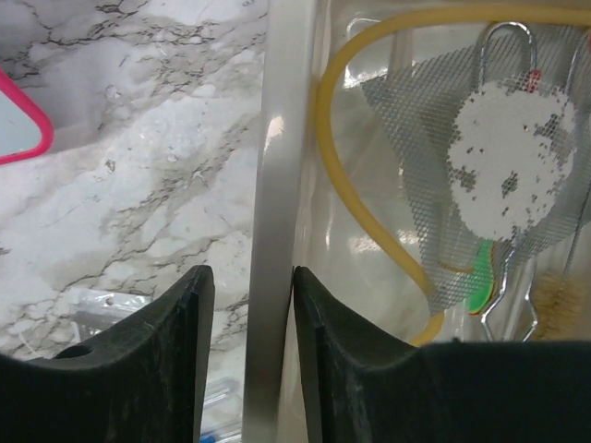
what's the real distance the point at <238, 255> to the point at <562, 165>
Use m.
0.192 m
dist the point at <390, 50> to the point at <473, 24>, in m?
0.044 m
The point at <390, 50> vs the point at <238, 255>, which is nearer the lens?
The point at <390, 50>
